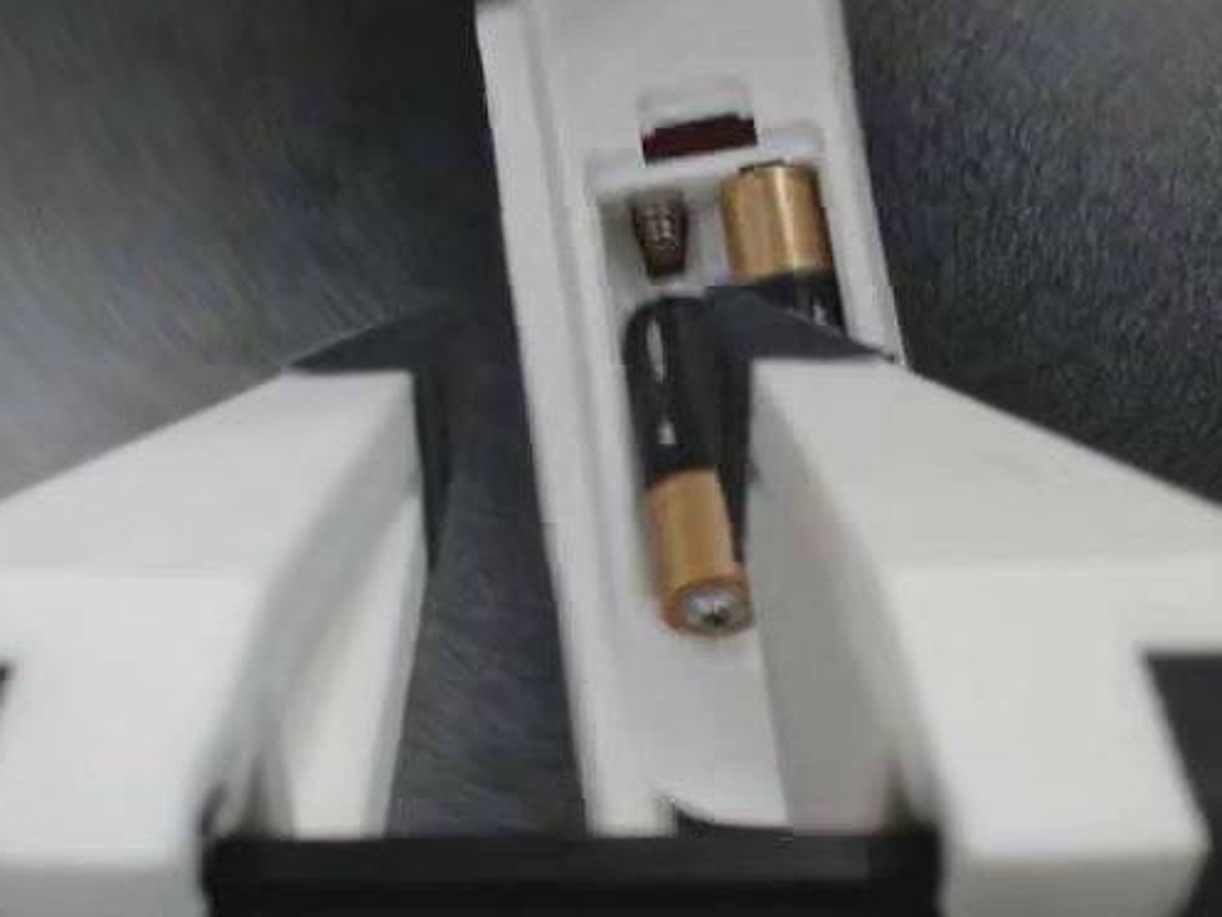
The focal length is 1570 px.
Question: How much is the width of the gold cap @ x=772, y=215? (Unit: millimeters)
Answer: 13 mm.

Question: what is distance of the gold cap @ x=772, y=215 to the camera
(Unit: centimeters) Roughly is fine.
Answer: 21 cm.

